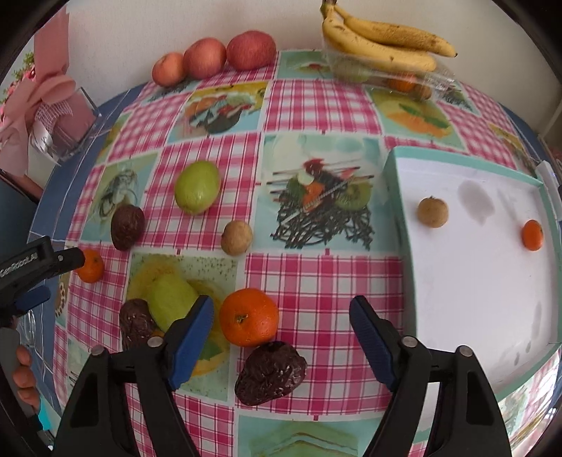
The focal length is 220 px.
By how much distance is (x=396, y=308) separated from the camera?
138 mm

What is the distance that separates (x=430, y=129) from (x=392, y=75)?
0.082 meters

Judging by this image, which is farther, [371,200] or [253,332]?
[371,200]

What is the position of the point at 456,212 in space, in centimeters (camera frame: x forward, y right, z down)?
(14.9, 16.3, -2.7)

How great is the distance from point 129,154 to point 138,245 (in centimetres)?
14.5

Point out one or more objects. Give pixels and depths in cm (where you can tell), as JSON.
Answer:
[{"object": "white tray", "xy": [467, 281]}, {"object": "small brown fruit", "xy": [433, 212], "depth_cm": 13.3}]

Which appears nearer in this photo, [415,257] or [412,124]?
[415,257]

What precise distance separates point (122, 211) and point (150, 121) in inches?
6.81

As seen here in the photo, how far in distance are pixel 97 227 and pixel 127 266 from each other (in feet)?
0.290

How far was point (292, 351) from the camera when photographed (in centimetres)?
11.7

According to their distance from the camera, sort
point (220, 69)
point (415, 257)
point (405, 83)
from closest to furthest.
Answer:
point (415, 257), point (405, 83), point (220, 69)

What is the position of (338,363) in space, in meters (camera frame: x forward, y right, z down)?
(0.131, 0.041, 0.085)

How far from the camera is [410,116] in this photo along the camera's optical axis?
0.189 metres

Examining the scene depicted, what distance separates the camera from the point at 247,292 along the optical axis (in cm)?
13.0

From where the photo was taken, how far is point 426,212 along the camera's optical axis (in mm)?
137

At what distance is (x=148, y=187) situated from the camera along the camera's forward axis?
0.651ft

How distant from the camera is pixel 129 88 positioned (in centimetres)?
32.0

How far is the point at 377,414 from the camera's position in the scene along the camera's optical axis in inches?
4.41
